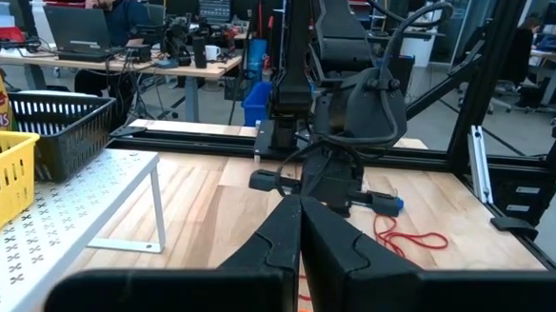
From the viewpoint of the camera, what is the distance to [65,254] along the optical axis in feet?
0.662

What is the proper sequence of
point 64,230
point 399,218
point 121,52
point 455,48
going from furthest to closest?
point 455,48 → point 121,52 → point 399,218 → point 64,230

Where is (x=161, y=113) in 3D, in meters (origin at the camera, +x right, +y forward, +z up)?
(-1.110, 2.907, 0.403)

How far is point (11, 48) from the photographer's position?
6.537ft

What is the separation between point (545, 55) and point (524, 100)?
0.508m

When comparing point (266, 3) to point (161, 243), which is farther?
point (266, 3)

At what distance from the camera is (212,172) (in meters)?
0.587

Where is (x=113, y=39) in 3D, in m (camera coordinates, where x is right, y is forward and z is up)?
(-1.174, 2.168, 0.834)

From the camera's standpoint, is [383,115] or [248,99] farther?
[248,99]

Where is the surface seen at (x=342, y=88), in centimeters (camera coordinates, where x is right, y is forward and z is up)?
(6.7, 32.4, 7.0)

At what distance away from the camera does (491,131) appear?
10.126 feet

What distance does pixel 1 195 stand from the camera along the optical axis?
20.7 centimetres

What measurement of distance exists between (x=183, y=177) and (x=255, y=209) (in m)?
0.165

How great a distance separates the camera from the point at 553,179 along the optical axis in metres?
0.639

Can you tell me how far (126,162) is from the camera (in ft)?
1.041

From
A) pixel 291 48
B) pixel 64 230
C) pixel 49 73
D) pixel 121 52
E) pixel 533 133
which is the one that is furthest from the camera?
pixel 533 133

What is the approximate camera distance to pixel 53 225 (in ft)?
0.730

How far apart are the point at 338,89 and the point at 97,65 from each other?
6.349 ft

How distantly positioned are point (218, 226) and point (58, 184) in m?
0.221

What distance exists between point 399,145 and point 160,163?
21.42 inches

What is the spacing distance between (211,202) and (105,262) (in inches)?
6.87

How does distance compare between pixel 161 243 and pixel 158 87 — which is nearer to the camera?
pixel 161 243

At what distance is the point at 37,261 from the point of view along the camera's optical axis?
0.192 meters
